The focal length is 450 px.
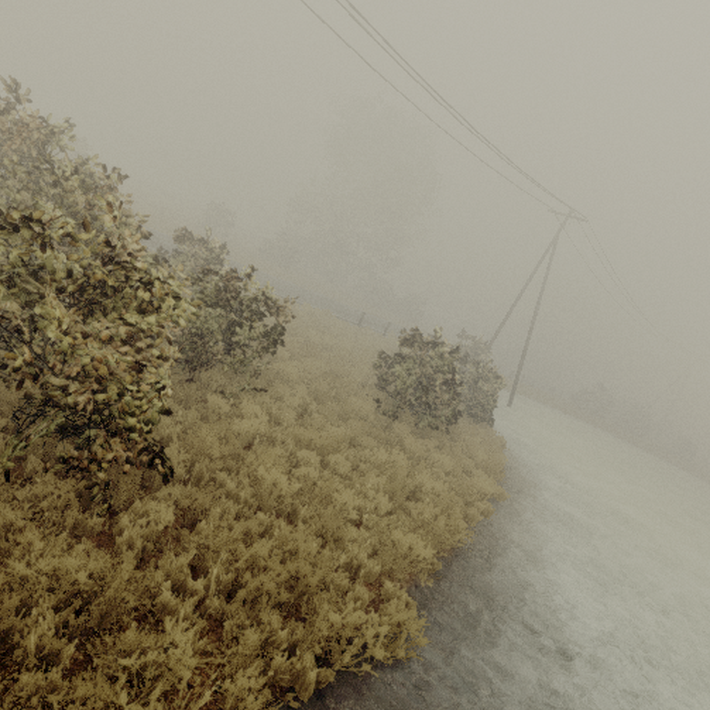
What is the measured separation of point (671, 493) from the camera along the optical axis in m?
26.8

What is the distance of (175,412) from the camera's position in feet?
26.6

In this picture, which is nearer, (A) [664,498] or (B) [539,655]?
(B) [539,655]

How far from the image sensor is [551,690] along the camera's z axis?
5.67 m

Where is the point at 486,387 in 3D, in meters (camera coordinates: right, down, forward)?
(5.01, 1.27, 16.95)

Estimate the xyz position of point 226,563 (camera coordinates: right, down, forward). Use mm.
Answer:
(-1383, 2269, 4804)

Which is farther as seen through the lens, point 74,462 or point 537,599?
point 537,599

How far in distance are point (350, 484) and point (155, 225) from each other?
2857cm

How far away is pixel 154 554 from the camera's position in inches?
194

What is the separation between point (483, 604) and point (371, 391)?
7884 mm

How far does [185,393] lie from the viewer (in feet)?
27.8

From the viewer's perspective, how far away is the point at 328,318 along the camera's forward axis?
977 inches

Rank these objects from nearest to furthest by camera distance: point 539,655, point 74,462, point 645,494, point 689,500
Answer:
point 74,462, point 539,655, point 645,494, point 689,500

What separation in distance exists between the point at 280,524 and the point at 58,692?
10.1 ft

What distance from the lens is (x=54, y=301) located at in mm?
4265

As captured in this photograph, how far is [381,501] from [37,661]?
5090 millimetres

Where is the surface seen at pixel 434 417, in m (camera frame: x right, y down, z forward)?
(2.38, 1.89, 13.35)

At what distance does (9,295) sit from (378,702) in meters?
5.49

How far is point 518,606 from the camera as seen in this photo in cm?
722

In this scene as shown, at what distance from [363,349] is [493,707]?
15.9 m

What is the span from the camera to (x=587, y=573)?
9763 millimetres

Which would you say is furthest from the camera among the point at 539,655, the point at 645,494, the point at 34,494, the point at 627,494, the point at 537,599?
the point at 645,494

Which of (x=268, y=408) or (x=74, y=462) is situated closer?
(x=74, y=462)
